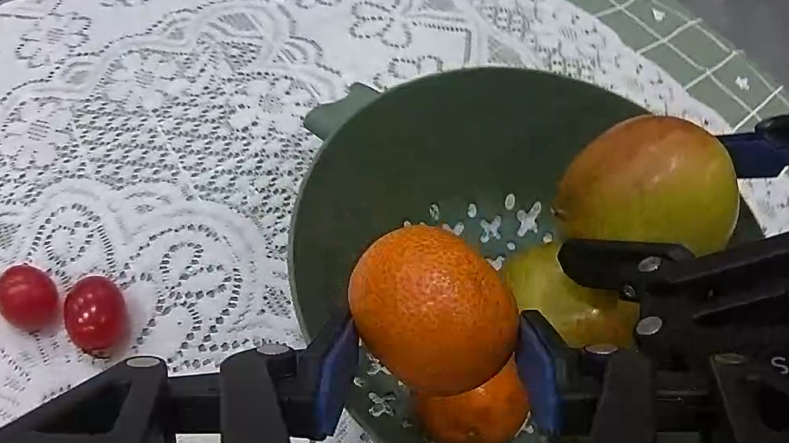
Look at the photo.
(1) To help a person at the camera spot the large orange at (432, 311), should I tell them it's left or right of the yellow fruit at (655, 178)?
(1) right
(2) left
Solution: (2)
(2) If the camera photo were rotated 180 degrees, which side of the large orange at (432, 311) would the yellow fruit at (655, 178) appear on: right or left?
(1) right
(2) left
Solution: (2)
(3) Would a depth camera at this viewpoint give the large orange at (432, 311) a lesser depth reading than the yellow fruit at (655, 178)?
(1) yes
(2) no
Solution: (1)
